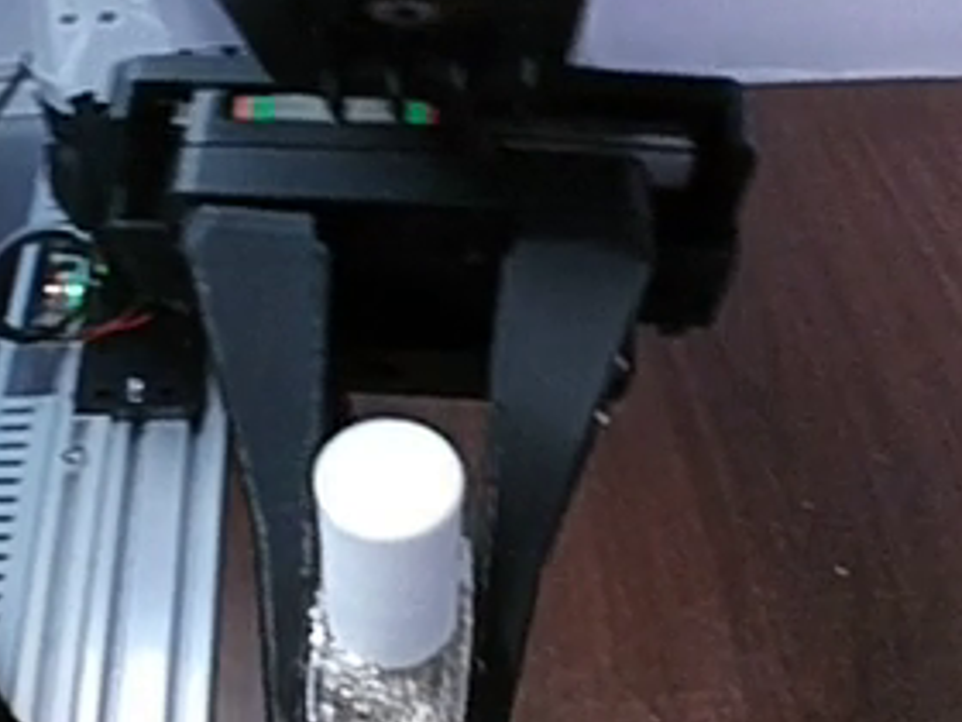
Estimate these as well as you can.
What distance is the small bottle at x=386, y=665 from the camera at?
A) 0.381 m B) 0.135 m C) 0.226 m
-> B
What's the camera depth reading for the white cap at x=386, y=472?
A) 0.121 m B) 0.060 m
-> A
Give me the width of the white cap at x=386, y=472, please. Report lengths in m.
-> 0.015 m.
